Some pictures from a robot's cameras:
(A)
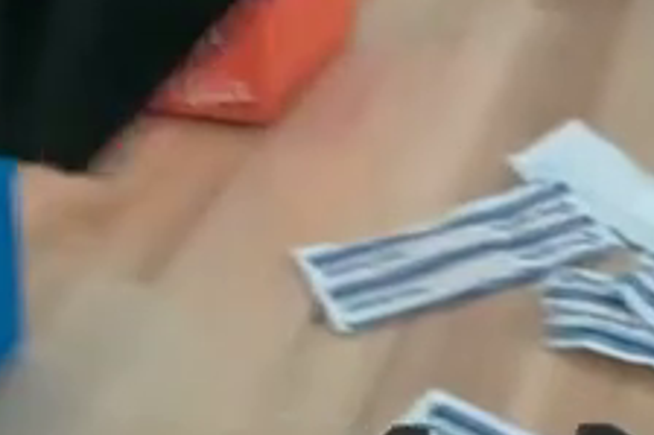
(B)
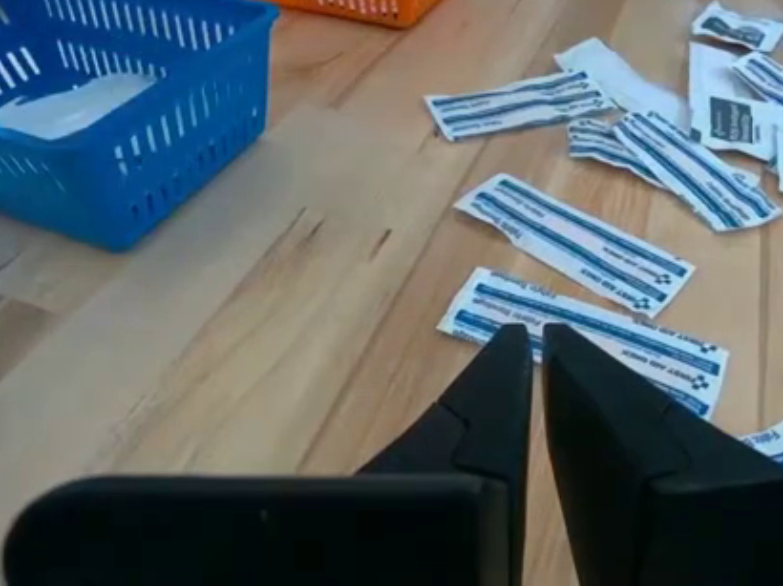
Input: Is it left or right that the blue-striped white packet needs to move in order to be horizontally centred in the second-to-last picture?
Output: left
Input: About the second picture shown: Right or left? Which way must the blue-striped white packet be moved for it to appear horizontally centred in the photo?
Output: left
